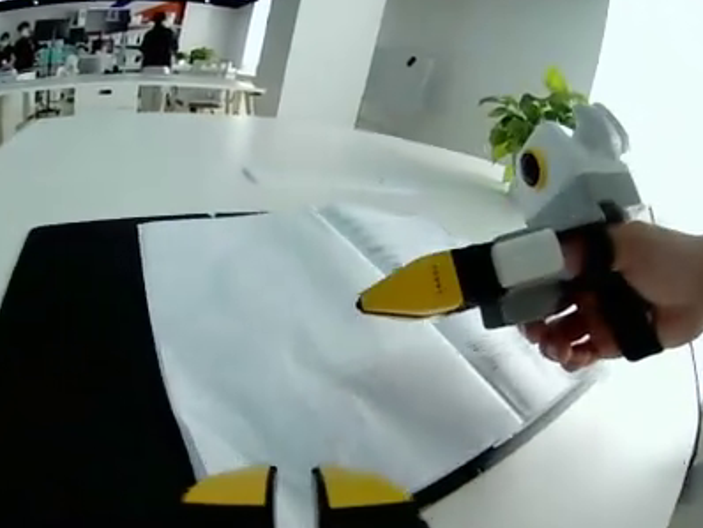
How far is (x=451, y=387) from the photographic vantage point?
0.708 feet

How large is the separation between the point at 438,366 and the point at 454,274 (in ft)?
0.282

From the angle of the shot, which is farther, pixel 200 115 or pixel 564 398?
pixel 200 115

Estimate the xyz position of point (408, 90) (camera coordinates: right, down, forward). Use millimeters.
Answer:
(580, -1618, 3209)

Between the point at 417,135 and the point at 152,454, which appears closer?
the point at 152,454

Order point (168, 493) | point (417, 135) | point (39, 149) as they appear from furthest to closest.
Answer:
point (417, 135), point (39, 149), point (168, 493)

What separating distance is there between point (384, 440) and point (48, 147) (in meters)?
0.683

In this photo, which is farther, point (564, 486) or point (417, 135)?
point (417, 135)

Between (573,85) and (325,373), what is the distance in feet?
9.241

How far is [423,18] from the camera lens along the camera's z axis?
9.770 ft

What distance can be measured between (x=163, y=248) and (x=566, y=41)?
2983 mm

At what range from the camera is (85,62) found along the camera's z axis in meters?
2.711

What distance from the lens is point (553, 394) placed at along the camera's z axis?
23.3 centimetres

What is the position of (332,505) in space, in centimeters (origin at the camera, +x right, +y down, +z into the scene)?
(-0.3, 6.0, 7.8)

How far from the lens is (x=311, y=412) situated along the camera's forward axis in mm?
178

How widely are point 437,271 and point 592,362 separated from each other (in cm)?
14.1

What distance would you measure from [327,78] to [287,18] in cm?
60.4

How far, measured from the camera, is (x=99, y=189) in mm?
355

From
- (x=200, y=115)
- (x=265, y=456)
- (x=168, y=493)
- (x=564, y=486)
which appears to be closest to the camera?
(x=168, y=493)

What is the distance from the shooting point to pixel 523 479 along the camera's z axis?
17.4 centimetres

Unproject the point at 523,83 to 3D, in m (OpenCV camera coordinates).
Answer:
(1.347, -1.370, 2.382)

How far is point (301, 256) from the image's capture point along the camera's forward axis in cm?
31.1

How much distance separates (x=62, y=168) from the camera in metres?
0.391
